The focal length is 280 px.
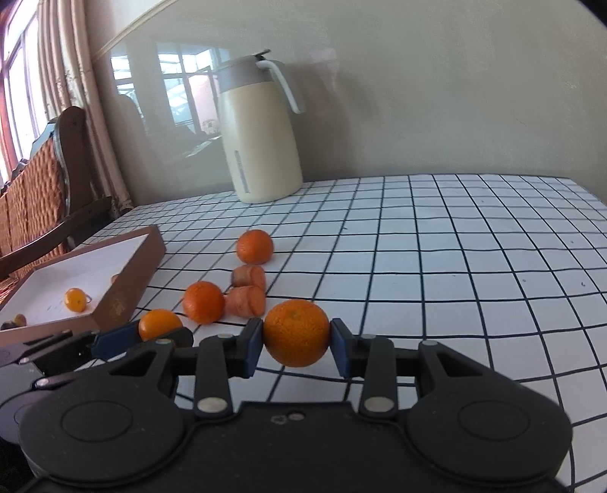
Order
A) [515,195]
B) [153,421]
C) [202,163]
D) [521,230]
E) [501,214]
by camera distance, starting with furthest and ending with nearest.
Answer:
[202,163]
[515,195]
[501,214]
[521,230]
[153,421]

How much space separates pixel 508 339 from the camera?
6.01 inches

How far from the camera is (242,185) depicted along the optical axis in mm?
495

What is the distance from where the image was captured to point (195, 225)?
1.598ft

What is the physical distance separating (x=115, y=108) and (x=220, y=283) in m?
0.766

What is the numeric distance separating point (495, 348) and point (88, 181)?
1.006 meters

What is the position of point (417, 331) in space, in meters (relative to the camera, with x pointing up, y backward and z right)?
(-0.053, -0.187, 0.086)

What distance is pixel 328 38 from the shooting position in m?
0.424

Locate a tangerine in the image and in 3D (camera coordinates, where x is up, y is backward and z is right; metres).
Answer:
(297, 333), at (-0.033, -0.121, 0.000)

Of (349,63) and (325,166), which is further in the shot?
(325,166)

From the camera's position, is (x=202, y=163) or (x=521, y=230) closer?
(x=521, y=230)

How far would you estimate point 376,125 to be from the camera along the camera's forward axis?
49.2cm

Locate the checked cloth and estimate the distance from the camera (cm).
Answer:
[455, 247], 26.6 cm

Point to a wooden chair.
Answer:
(57, 182)

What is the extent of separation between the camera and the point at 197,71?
0.532 meters

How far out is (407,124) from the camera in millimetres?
470

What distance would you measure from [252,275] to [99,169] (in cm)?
80.6

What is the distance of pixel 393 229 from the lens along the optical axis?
32.6 cm

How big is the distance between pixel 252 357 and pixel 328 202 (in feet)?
1.221

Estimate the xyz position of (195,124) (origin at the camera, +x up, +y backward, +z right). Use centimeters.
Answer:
(32.8, -60.9, -25.0)
